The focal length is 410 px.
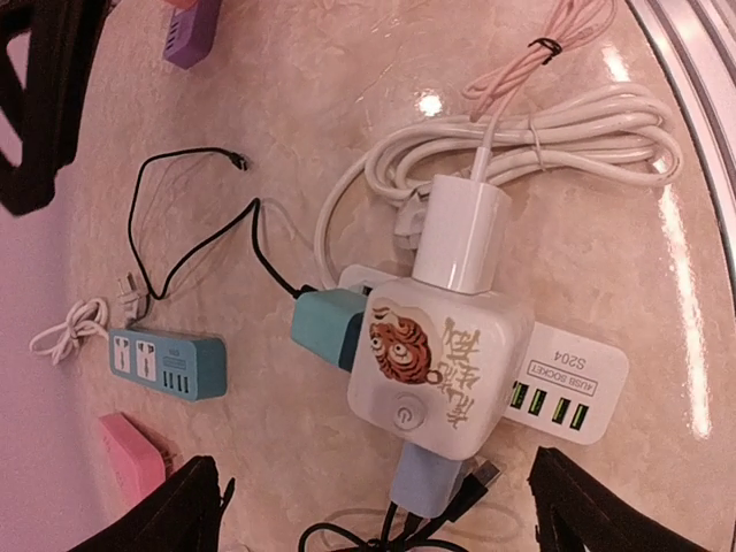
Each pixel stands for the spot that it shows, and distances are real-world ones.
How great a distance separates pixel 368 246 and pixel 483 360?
0.140 m

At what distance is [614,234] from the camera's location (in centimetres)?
18.6

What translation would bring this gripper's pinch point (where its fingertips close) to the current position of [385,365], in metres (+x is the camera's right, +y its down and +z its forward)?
(0.005, -0.019, 0.052)

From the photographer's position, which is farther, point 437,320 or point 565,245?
point 565,245

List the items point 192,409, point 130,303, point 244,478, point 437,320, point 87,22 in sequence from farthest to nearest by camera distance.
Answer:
point 130,303 → point 192,409 → point 244,478 → point 437,320 → point 87,22

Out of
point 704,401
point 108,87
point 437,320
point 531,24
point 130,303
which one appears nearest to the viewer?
point 437,320

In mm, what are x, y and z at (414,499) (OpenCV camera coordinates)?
(20, 98, 161)

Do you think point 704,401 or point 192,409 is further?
point 192,409

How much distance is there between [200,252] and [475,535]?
1.001 ft

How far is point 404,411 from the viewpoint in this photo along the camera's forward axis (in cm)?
14.4

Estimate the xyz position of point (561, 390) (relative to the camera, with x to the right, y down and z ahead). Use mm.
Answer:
(89, 53, 169)

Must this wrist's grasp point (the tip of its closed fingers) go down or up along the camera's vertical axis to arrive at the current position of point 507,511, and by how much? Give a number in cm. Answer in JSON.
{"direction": "down", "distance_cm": 8.7}

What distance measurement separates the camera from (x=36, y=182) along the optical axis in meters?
0.088

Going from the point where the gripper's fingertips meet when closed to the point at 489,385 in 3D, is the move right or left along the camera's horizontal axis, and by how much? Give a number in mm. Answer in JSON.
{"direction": "right", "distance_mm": 39}

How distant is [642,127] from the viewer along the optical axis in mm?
159

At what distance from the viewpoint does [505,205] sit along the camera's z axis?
0.494 feet

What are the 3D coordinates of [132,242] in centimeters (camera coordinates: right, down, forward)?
(-26.1, -3.8, 39.6)

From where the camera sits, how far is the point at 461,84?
0.230m

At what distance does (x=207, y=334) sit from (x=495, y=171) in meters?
0.260

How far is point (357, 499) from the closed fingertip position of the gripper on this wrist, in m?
0.185

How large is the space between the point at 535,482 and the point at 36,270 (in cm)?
65.9

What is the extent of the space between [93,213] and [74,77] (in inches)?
18.95

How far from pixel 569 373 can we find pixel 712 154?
0.145 meters

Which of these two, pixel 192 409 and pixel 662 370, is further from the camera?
pixel 192 409

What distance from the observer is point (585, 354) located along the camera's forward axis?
164 millimetres

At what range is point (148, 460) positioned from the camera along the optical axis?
313 mm

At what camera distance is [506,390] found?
14.5cm
